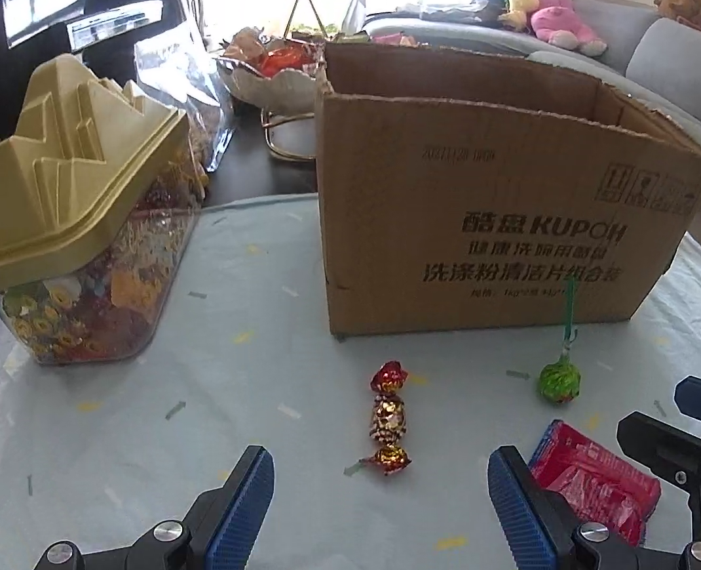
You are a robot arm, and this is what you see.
From this vantage point, how far off is the spot at pixel <589, 325>, in m? Answer: 0.26m.
Is the spot at pixel <312, 290> more distant from the camera than 0.2m? Answer: Yes.
whats closer to the camera the spot at pixel <327, 401> or the spot at pixel <181, 168> Answer: The spot at pixel <327, 401>.
If you measured straight from the spot at pixel <589, 325> to the spot at pixel <327, 401> with a ruler, what would you get, in m? Answer: 0.20m.
How far is the spot at pixel <534, 366> away from the spot at pixel <181, 168>, in m? Answer: 0.32m.
Work out how far the spot at pixel <358, 527> is from the camera's viewpoint. Measure in m. Answer: 0.16m.
Is the spot at pixel <596, 198> more distant from the camera than 0.1m? Answer: Yes.
Distance of the spot at pixel <534, 366> from the lens, in m? Answer: 0.23m.
